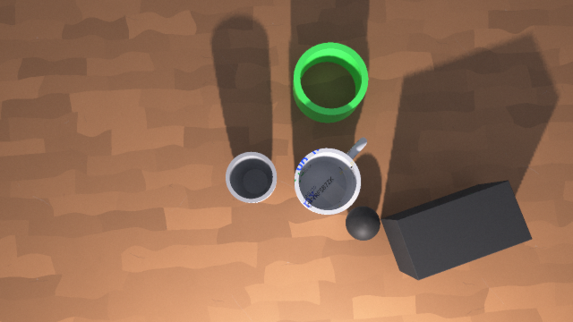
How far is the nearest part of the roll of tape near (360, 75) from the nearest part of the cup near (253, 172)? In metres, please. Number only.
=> 0.082
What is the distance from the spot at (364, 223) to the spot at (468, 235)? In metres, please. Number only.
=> 0.115
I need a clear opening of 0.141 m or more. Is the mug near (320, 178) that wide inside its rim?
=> No.
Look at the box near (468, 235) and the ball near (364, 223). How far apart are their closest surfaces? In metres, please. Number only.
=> 0.006
